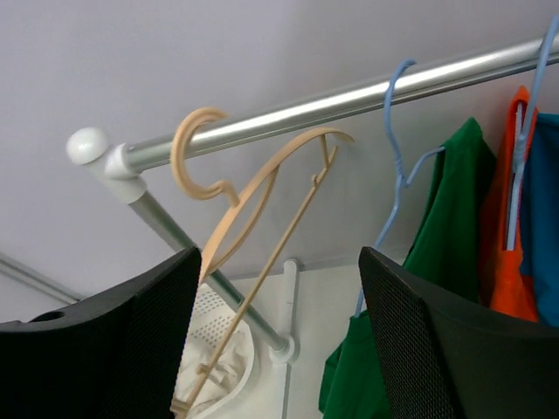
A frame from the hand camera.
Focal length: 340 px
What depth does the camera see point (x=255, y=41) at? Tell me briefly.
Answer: It's roughly 38.3 centimeters from the lens.
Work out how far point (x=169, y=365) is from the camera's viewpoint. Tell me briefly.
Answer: The camera is 11.2 centimeters from point (x=169, y=365).
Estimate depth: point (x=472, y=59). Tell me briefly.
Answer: Looks like 17.9 centimeters.
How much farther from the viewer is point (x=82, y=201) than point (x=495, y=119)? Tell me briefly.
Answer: 17.5 centimeters more distance.
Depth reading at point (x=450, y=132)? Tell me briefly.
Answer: The camera is 46.4 centimeters from point (x=450, y=132).
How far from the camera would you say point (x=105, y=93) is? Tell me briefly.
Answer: I'd say 44.3 centimeters.
